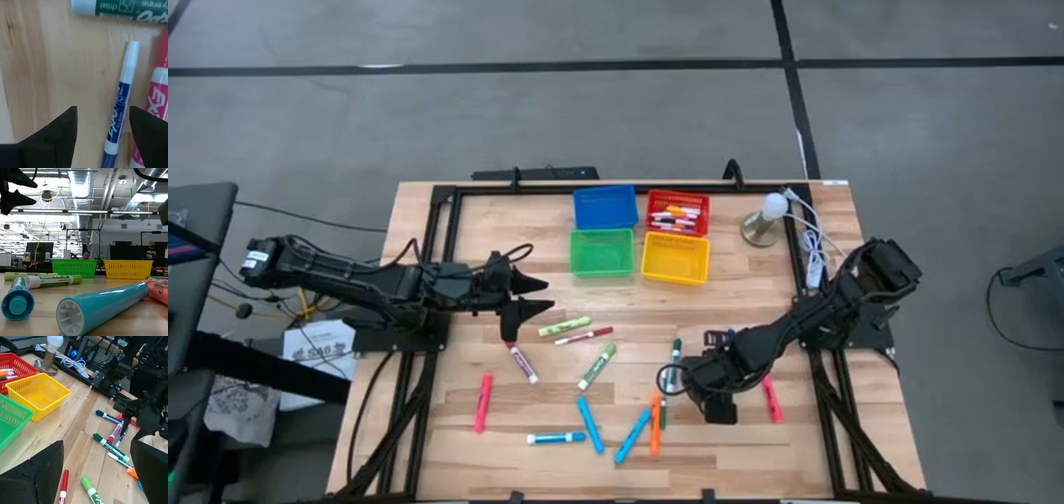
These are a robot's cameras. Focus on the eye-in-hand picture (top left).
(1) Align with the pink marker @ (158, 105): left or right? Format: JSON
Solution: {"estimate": "right"}
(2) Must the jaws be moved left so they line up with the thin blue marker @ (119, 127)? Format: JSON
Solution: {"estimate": false}
